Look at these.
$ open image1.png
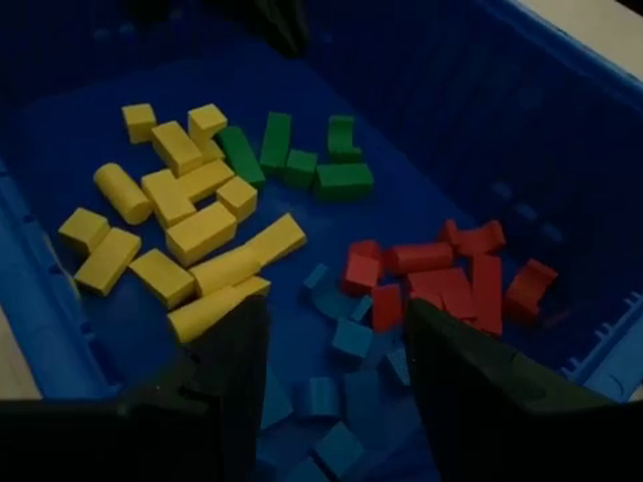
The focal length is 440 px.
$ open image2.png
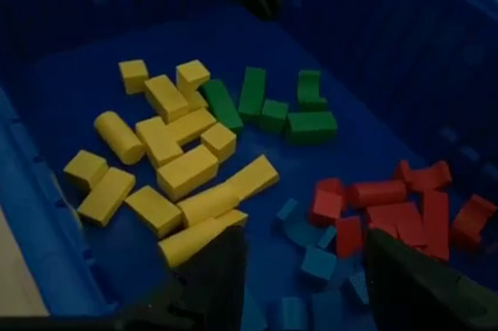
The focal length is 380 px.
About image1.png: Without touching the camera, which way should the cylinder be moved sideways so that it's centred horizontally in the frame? right
